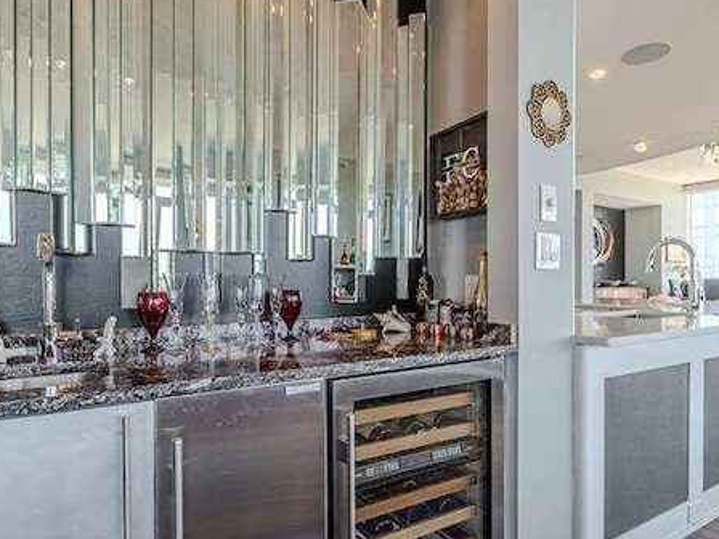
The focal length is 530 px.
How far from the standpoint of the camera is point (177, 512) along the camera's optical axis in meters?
1.26

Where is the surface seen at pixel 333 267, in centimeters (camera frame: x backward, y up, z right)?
(-228, 1, -11)

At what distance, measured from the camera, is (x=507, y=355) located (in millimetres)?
1843

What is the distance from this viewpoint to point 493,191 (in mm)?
1940

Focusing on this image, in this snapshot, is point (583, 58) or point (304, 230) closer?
point (304, 230)

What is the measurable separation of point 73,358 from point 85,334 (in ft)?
0.37

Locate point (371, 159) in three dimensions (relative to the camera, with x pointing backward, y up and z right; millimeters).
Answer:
(-2309, 481, 54)

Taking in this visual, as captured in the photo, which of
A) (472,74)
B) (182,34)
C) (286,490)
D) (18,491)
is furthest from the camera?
(472,74)

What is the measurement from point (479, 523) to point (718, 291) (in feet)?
24.5

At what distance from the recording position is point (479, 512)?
1.88 meters

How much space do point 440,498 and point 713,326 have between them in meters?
1.51

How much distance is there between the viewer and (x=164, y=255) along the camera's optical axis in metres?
1.86

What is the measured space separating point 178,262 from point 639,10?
276 cm

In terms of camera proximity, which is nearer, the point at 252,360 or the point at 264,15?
the point at 252,360

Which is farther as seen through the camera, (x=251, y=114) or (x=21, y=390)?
(x=251, y=114)

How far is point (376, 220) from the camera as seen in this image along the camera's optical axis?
7.61 ft

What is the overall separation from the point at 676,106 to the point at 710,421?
3.03 meters

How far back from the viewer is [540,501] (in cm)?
190

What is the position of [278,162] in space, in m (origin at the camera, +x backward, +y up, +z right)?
(-2.07, 0.42, -0.31)

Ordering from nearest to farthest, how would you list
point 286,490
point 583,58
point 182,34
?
point 286,490 → point 182,34 → point 583,58

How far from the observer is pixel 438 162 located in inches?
96.4

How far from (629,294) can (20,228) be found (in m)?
8.97

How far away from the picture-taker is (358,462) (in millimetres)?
1624
